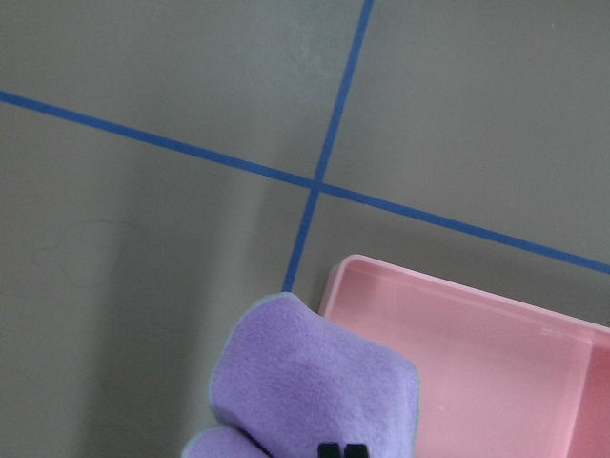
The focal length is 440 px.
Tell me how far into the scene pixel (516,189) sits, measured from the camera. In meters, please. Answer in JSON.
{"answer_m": 0.482}
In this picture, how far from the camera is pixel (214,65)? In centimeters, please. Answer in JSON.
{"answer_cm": 45.5}
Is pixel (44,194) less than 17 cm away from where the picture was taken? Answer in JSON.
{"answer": false}
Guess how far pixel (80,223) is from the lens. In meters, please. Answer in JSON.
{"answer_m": 0.433}
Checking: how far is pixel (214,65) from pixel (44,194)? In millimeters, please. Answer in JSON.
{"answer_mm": 212}
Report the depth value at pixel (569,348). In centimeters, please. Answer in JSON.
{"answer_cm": 47.3}
